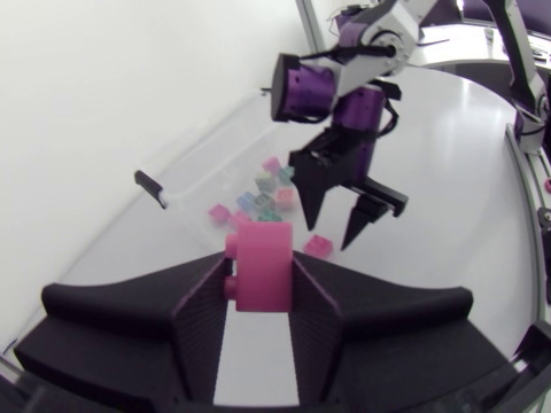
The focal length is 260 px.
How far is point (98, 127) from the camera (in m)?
0.570
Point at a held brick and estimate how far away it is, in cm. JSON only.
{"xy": [266, 266], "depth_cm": 9.4}
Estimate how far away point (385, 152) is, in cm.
49.7
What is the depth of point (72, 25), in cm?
43.9
